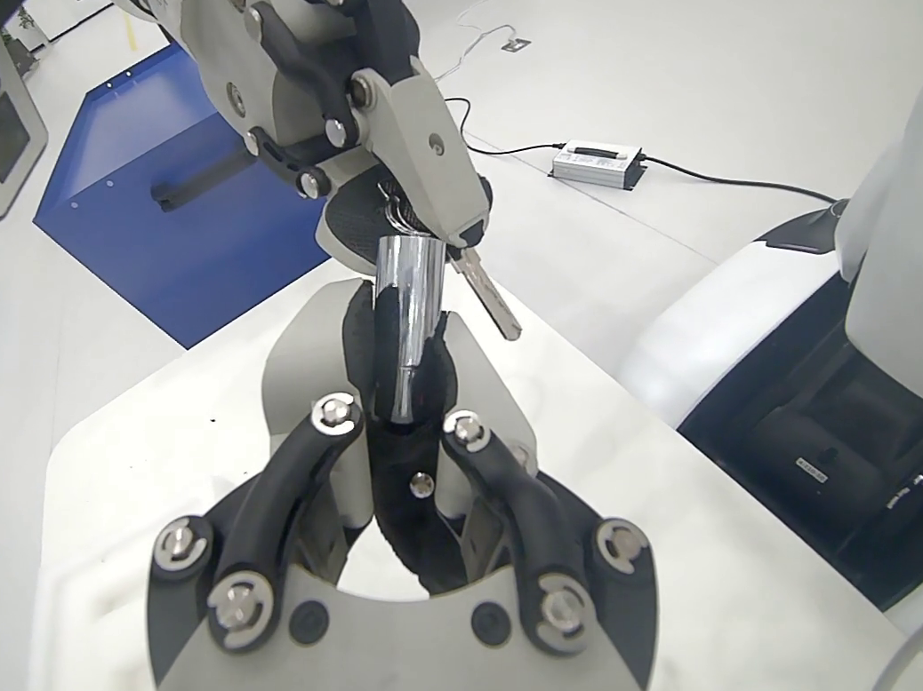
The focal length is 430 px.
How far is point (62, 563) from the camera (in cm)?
39.3
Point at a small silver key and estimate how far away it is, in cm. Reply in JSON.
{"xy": [469, 266], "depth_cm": 13.2}
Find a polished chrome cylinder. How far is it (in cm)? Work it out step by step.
Location: (409, 262)
Endpoints: (399, 422), (413, 236)
Size in the image = sqrt((413 - 399)^2 + (422 - 236)^2) = 187 px
True size: about 4.9 cm
Depth = focal length * true size / size in the image = 430 * 4.9 / 187 = 11.3 cm
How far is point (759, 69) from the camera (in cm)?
151.2
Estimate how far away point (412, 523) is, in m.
0.105
